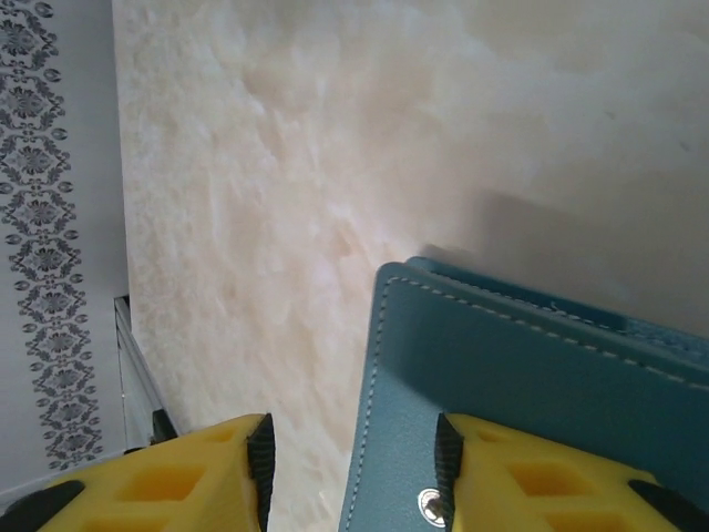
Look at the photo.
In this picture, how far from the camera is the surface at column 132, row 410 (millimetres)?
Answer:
about 584 millimetres
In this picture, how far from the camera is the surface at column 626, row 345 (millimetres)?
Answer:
about 68 millimetres
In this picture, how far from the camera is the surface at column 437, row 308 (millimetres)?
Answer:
about 91 millimetres
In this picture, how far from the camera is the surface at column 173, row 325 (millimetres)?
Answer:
about 360 millimetres
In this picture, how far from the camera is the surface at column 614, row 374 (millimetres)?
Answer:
about 70 millimetres
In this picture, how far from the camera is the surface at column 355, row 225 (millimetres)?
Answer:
about 149 millimetres
